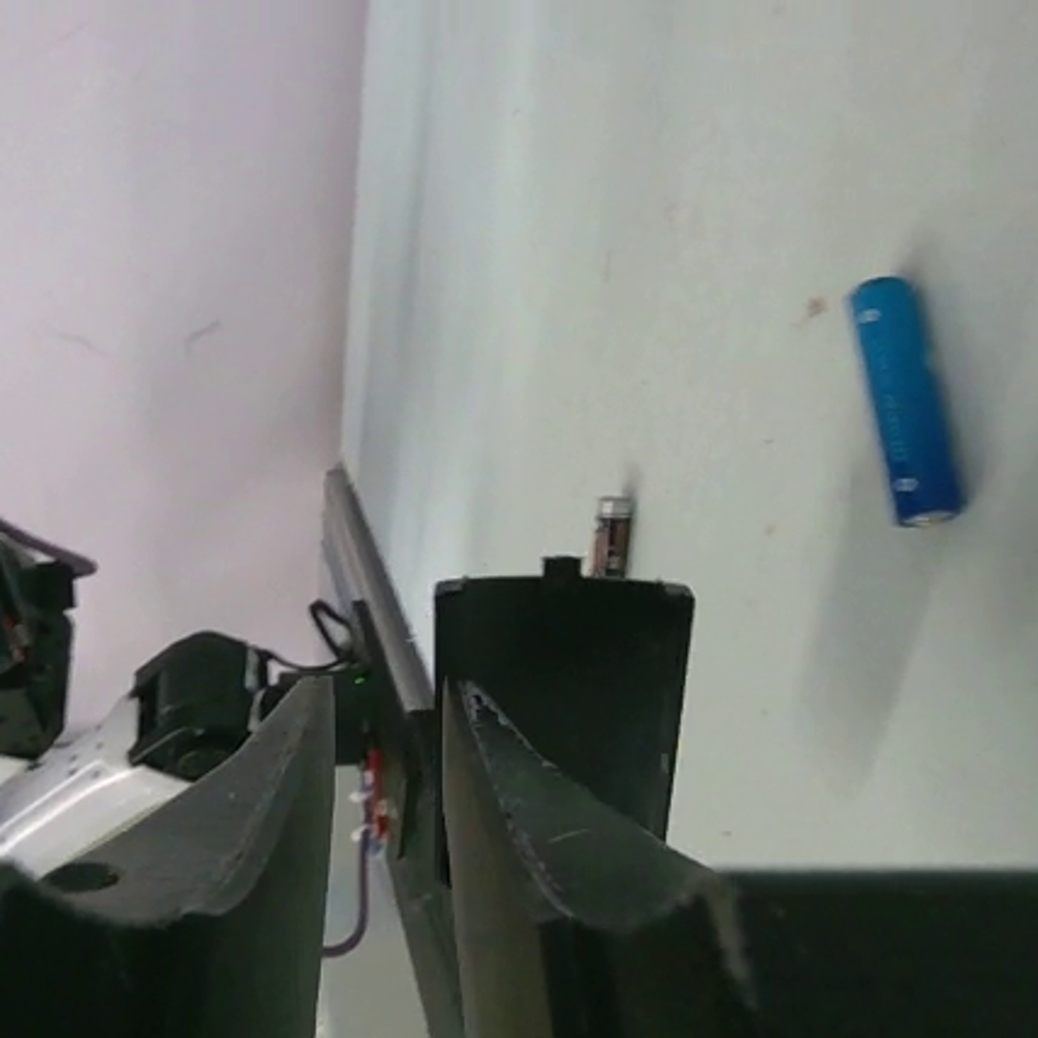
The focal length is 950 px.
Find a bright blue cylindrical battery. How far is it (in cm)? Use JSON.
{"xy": [883, 305], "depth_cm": 16.2}
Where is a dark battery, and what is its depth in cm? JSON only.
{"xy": [613, 516], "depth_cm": 27.3}
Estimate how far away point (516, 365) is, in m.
0.37
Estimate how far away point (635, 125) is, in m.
0.27
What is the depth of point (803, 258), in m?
0.20
